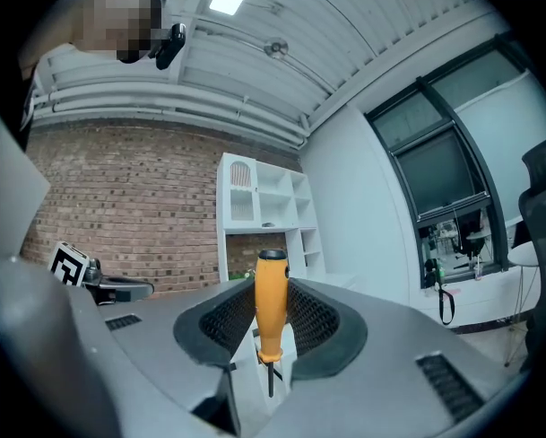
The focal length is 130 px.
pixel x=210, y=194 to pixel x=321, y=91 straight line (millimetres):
1918
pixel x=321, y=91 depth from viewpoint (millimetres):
1326
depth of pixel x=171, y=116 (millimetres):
1048
